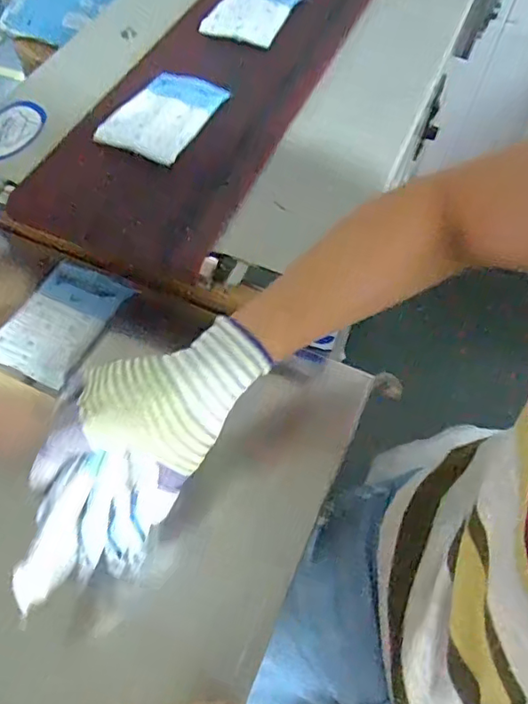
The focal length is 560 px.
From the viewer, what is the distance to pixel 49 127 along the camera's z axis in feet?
4.063

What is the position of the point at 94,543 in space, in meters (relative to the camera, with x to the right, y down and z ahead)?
(-0.109, 0.123, 0.351)

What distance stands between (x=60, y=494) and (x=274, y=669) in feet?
1.061

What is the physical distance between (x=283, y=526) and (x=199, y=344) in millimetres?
251

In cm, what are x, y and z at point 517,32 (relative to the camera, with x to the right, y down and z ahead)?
(51.5, -65.4, 119.8)

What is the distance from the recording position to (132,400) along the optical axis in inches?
14.12

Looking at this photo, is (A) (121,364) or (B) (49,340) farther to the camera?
(B) (49,340)

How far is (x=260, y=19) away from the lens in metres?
0.683

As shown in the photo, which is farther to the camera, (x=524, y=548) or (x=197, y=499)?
(x=197, y=499)

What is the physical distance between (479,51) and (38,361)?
3.717 feet

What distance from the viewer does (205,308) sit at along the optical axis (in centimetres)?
57.1

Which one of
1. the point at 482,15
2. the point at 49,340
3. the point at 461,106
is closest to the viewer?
the point at 49,340

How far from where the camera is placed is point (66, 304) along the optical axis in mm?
534

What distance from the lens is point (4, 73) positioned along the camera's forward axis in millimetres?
2057

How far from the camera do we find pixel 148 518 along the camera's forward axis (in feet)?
1.315

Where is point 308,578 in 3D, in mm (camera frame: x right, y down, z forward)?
(40, 220, 541)

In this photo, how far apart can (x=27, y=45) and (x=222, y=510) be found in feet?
3.457

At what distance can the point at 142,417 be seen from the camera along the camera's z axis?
36.0cm

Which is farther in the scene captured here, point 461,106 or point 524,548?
point 461,106

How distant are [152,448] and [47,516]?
0.249ft

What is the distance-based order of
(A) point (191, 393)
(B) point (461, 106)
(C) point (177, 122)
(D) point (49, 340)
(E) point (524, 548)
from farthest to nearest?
1. (B) point (461, 106)
2. (C) point (177, 122)
3. (D) point (49, 340)
4. (A) point (191, 393)
5. (E) point (524, 548)

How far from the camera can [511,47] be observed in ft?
4.019

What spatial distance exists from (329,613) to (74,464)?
0.296m
